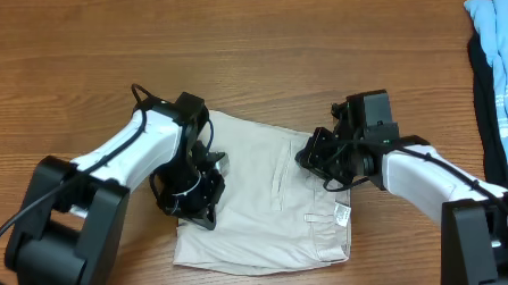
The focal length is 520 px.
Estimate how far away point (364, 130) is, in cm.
73.5
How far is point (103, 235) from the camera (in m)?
0.49
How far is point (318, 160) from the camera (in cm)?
83.5
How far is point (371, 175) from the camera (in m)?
0.70
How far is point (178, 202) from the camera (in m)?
0.80
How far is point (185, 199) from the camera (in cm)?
79.1
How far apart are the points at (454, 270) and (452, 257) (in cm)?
1.3
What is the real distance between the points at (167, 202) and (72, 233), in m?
0.31
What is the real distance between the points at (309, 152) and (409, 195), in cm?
23.4
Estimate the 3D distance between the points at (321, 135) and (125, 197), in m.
0.44
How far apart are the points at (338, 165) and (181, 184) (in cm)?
24.7
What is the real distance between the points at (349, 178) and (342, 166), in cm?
7.2
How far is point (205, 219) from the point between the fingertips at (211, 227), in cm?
5.8
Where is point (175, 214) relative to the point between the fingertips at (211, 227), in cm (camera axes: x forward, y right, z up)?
-6.2, -5.7, 2.9
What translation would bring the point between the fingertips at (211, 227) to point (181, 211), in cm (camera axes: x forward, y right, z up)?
-7.2, -4.7, 3.4
